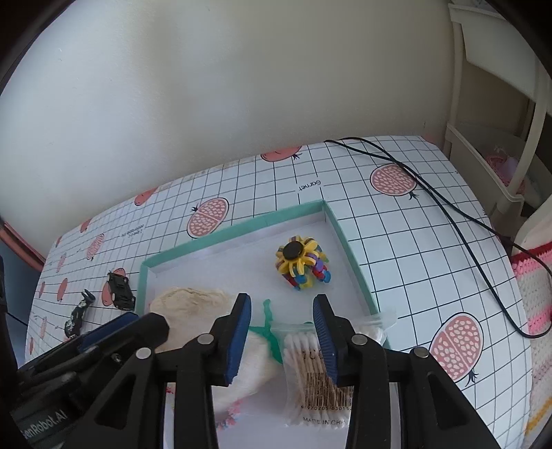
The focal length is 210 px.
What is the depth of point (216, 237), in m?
0.223
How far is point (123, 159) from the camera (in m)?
0.346
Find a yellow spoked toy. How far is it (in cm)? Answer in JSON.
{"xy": [302, 258], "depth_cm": 16.4}
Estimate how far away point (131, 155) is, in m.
0.347
